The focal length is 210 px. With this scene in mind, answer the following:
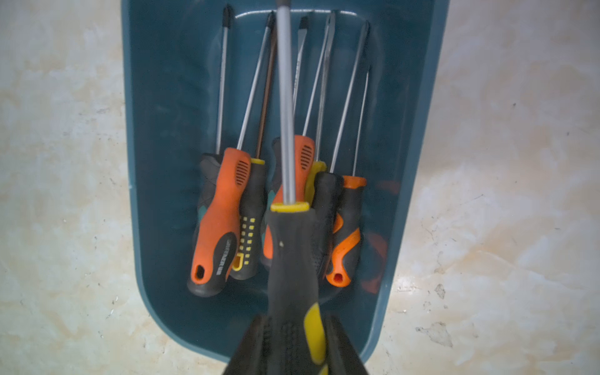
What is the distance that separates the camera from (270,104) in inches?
6.67

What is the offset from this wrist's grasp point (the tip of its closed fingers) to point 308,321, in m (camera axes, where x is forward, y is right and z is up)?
(-0.024, 0.004, 0.012)

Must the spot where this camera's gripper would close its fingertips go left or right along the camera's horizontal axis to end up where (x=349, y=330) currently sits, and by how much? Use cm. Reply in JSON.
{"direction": "right", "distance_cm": 3.7}

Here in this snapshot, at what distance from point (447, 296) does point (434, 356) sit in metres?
0.054

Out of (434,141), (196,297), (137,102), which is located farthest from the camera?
(196,297)

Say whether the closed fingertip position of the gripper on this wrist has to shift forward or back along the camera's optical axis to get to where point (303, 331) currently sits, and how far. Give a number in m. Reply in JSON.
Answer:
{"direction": "back", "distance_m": 0.026}

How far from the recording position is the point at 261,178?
0.170 m

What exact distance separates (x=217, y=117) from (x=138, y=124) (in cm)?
6.2

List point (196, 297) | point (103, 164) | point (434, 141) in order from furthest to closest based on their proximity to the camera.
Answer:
point (103, 164), point (196, 297), point (434, 141)

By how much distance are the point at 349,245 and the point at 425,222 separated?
0.064 m

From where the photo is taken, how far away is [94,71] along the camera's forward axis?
204 millimetres

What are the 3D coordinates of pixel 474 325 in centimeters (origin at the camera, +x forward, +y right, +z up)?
(17.0, 14.5, -9.6)

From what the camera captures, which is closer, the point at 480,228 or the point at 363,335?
the point at 363,335

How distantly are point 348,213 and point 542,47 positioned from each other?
0.502 feet

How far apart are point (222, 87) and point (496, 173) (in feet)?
0.702

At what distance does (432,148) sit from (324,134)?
3.13 inches

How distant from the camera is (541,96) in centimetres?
13.6

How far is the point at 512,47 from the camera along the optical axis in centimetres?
13.4

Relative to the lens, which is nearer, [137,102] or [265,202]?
[137,102]

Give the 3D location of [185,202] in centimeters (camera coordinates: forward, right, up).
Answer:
(17.2, -9.1, -0.3)

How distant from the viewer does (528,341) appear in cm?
16.3

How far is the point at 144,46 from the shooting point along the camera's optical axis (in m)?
0.124

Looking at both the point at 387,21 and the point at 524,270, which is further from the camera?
the point at 524,270

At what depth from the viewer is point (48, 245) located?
26.1 cm

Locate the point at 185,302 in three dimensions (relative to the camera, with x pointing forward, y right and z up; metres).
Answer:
(0.170, -0.089, -0.078)

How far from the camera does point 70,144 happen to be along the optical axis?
0.742 ft

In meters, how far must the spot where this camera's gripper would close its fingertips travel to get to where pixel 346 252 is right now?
0.071
